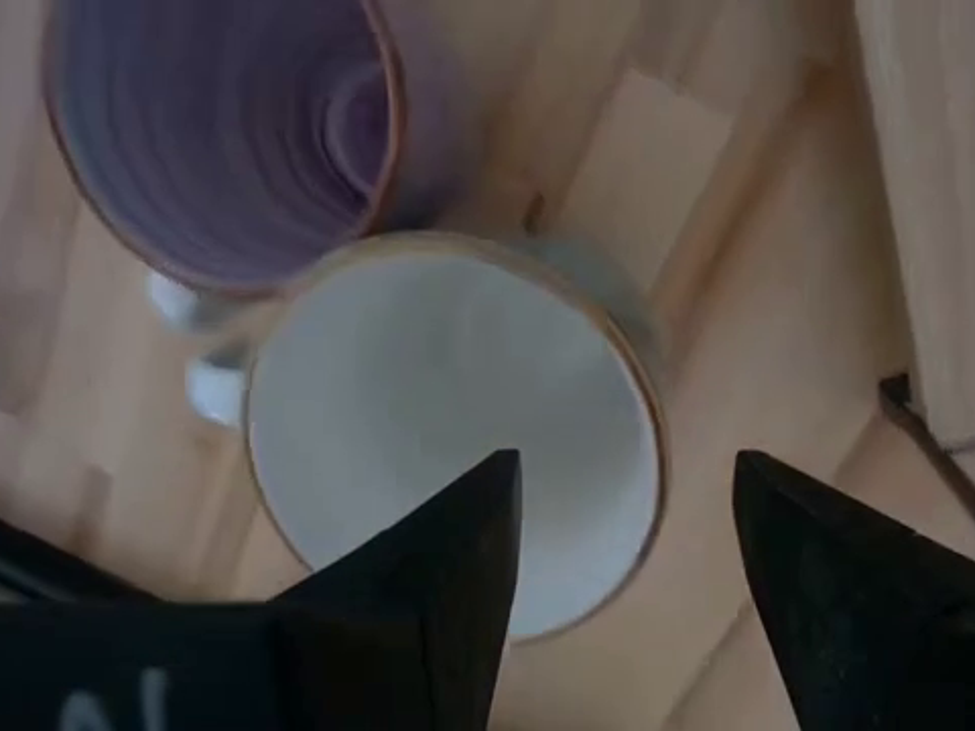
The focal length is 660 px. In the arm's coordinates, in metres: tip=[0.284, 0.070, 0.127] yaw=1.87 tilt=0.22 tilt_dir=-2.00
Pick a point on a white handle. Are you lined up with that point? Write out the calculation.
White handle: pixel (216, 372)
Going straight down, the gripper lands at: (648, 452)
Offset right in the picture ≈ -0.109 m
Offset up in the picture ≈ 0.009 m
Picture right, in the arm's axes = (cos(yaw), sin(yaw)) = (cos(1.87), sin(1.87)) = (-0.295, 0.956)
Picture up, in the arm's axes = (-sin(yaw), cos(yaw)) = (-0.956, -0.295)
Move = offset right · picture right + offset up · picture up = -0.109 · (-0.295, 0.956) + 0.009 · (-0.956, -0.295) = (0.024, -0.107) m
New position = tip + move = (0.284, 0.070) + (0.024, -0.107) = (0.308, -0.037) m
Length of the move = √(0.024² + (-0.107)²) = 0.110 m
Lined up (within 0.02 m)? 0.110 ≥ 0.02, so no
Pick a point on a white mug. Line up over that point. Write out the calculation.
White mug: pixel (456, 346)
Going straight down, the gripper lands at: (648, 452)
Offset right in the picture ≈ -0.038 m
Offset up in the picture ≈ 0.020 m
Picture right, in the arm's axes = (cos(yaw), sin(yaw)) = (cos(1.87), sin(1.87)) = (-0.295, 0.956)
Picture up, in the arm's axes = (-sin(yaw), cos(yaw)) = (-0.956, -0.295)
Move = offset right · picture right + offset up · picture up = -0.038 · (-0.295, 0.956) + 0.020 · (-0.956, -0.295) = (-0.008, -0.042) m
New position = tip + move = (0.284, 0.070) + (-0.008, -0.042) = (0.276, 0.028) m
Length of the move = √((-0.008)² + (-0.042)²) = 0.043 m
Lined up before moving (within 0.02 m)? 0.043 ≥ 0.02, so no
